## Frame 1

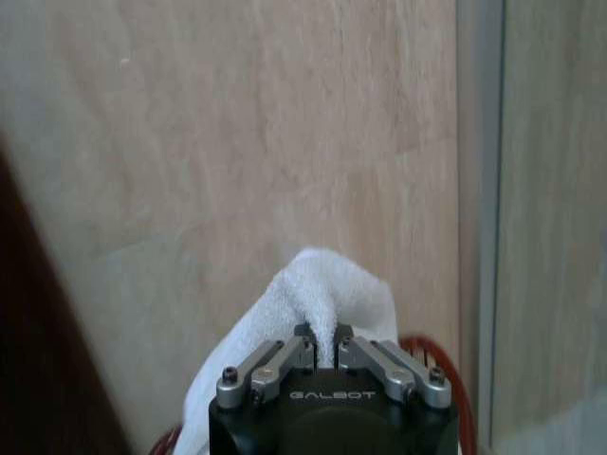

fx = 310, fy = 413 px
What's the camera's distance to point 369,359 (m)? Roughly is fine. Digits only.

0.15

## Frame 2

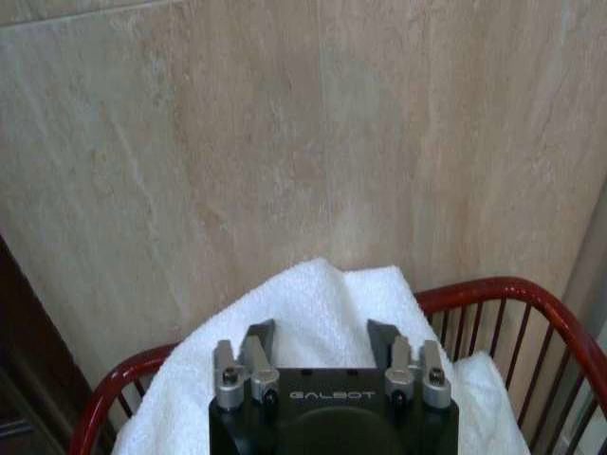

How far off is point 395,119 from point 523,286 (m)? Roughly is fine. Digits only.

0.17

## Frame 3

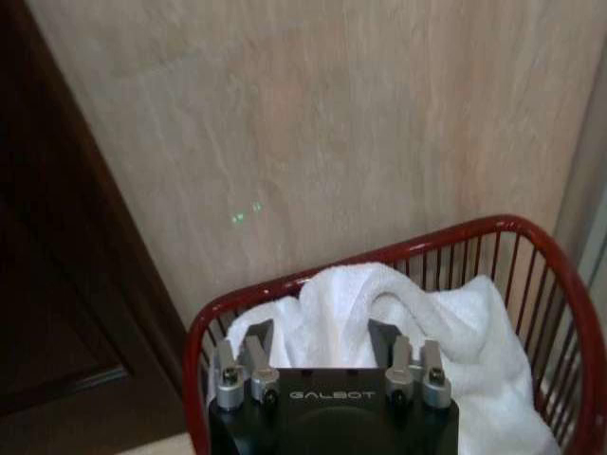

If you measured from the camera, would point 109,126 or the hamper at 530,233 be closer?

point 109,126

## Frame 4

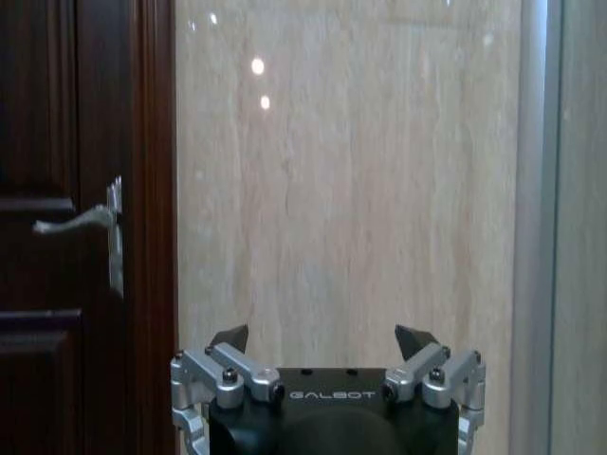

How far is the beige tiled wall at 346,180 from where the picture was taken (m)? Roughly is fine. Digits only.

0.44

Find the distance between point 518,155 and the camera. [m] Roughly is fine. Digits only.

0.46

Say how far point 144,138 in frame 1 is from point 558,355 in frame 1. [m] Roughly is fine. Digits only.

0.62

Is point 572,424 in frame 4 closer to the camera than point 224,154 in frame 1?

No.

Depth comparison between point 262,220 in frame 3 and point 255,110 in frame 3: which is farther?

point 262,220 in frame 3

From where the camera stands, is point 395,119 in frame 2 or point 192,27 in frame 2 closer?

point 192,27 in frame 2

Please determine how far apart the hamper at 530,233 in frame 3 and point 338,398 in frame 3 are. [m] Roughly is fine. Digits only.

0.32

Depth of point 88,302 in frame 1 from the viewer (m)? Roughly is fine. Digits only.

0.35

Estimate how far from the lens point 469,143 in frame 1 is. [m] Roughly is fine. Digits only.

0.39

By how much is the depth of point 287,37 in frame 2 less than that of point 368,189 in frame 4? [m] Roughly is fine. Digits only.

0.25

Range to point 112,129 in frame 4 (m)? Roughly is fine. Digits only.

0.50

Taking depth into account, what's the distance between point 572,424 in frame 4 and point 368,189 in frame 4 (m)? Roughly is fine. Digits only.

0.38

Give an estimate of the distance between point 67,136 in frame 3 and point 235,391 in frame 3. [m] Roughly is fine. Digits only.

0.25

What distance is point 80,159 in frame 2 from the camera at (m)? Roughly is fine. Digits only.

0.21

